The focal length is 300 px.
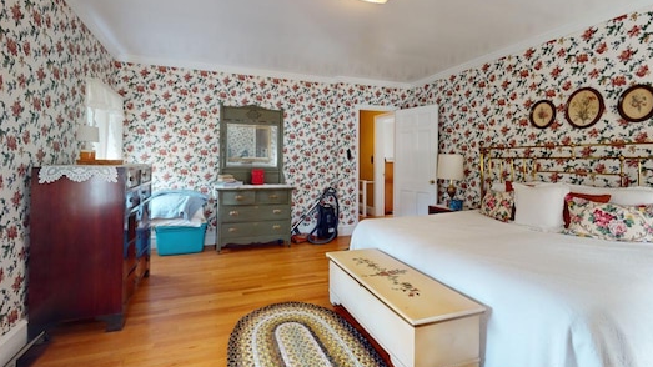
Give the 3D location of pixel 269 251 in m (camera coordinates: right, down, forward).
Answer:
(-0.77, 0.89, 3.87)

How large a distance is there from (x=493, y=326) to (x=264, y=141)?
142 inches

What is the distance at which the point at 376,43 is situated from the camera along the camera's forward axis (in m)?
3.43

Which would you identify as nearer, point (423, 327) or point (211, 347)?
point (423, 327)

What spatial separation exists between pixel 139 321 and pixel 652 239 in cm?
361

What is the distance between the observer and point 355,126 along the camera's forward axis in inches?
194

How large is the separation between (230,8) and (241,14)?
0.13 m

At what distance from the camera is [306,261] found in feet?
11.4

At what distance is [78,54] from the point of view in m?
2.53

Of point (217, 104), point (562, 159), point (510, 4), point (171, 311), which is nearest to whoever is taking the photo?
point (171, 311)

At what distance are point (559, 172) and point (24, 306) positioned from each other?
4.50 m

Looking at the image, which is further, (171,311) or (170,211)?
(170,211)

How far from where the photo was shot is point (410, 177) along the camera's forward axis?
480 cm

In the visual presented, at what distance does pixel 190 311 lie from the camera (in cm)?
221

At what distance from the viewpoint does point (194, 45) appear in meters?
3.40

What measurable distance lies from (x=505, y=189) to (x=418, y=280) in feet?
6.46

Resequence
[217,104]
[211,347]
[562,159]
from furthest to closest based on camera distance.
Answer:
[217,104], [562,159], [211,347]

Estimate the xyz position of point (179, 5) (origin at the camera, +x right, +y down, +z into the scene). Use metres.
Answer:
(-1.28, -1.53, 2.54)

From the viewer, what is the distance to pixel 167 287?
2.61 meters

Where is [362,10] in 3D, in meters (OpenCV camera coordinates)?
(0.30, -1.52, 2.70)

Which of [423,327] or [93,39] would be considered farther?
[93,39]

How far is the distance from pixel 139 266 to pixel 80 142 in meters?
1.22

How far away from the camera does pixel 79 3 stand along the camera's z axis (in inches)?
96.4
